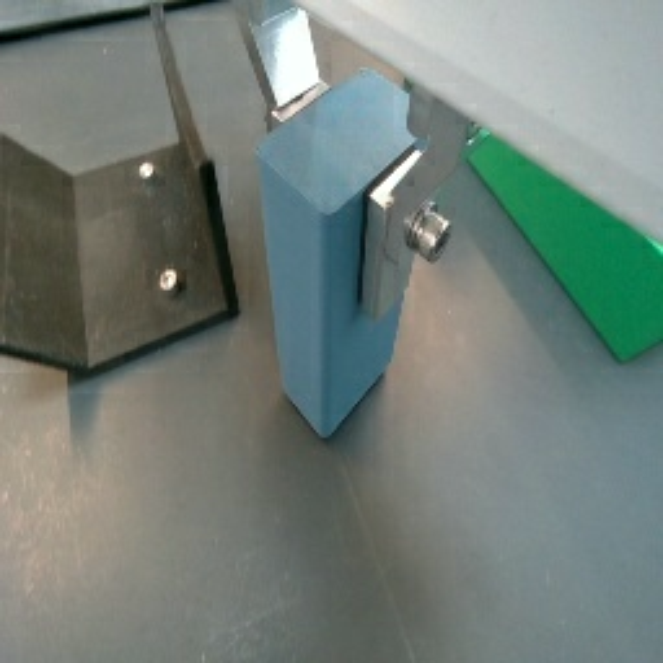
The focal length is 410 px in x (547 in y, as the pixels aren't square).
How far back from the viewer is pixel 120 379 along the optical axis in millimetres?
202

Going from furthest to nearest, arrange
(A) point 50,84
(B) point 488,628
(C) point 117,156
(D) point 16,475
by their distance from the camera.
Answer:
(A) point 50,84
(C) point 117,156
(D) point 16,475
(B) point 488,628

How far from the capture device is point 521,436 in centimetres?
19.2

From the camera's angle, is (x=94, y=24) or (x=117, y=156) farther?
(x=94, y=24)

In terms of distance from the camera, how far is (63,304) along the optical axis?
20.3 centimetres

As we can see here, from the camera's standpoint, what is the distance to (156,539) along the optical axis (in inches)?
6.62

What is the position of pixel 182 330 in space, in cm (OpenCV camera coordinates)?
(-7.3, 0.0, 20.9)

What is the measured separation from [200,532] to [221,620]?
28 mm

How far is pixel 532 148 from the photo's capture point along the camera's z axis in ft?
0.22

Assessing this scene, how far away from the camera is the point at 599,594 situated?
16.2 centimetres

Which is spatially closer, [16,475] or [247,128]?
[16,475]

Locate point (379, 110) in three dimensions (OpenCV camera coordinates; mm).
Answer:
(19, -56, 135)

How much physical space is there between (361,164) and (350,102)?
0.02m

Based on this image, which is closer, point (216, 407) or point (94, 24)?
point (216, 407)

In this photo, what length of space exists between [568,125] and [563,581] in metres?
0.16

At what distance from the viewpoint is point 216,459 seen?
0.18 m

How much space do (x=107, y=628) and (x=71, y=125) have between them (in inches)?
10.44

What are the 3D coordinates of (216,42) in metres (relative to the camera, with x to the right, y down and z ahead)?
(-0.094, -0.190, 0.351)

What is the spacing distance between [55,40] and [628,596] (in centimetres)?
48.5

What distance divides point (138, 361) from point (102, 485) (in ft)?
0.16

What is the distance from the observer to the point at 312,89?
0.457 feet

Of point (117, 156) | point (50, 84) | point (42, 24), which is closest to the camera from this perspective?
point (117, 156)

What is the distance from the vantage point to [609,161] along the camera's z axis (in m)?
0.06
